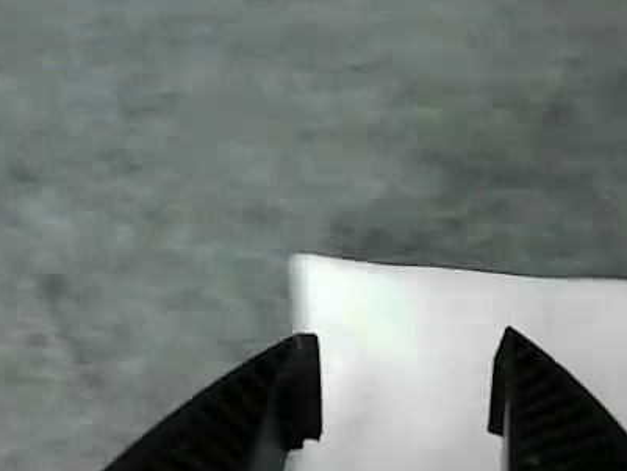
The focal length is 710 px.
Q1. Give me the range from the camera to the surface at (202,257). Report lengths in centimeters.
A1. 18.0 centimeters

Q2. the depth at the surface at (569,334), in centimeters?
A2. 18.5 centimeters

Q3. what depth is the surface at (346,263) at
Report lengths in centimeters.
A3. 18.2 centimeters

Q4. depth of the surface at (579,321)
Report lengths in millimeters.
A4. 184 millimeters

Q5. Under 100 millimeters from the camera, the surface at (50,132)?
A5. No

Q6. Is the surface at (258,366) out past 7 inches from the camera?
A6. No

